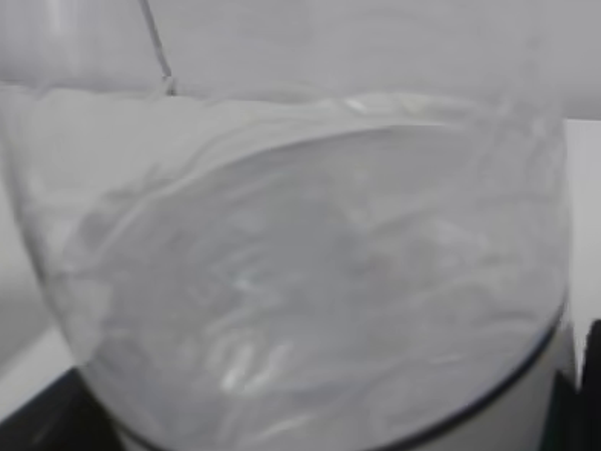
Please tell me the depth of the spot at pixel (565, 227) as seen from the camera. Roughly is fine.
296 millimetres
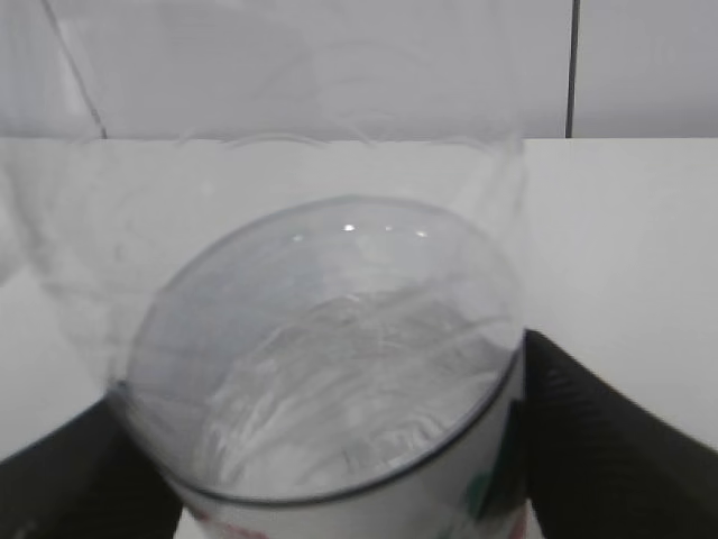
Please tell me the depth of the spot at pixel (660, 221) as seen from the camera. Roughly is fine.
281 millimetres
